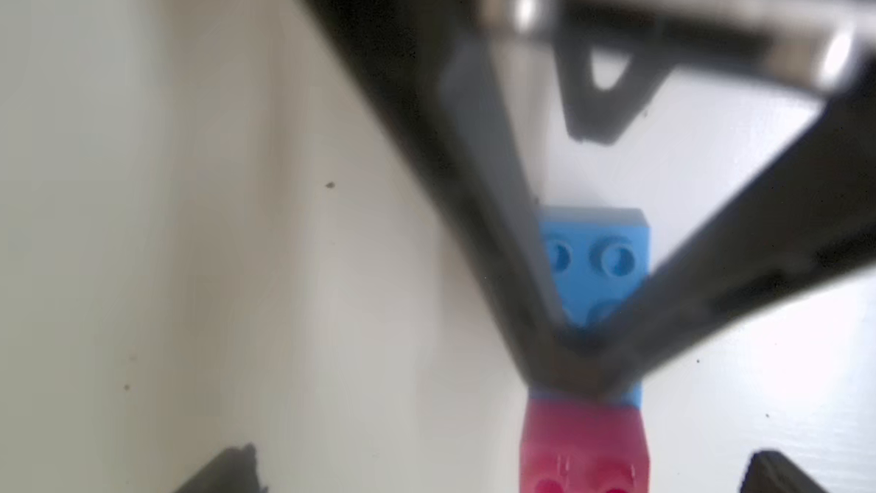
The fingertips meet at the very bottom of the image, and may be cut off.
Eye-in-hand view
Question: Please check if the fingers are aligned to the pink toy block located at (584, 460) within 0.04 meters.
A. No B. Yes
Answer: B

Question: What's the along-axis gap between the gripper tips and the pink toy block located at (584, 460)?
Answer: 13 millimeters

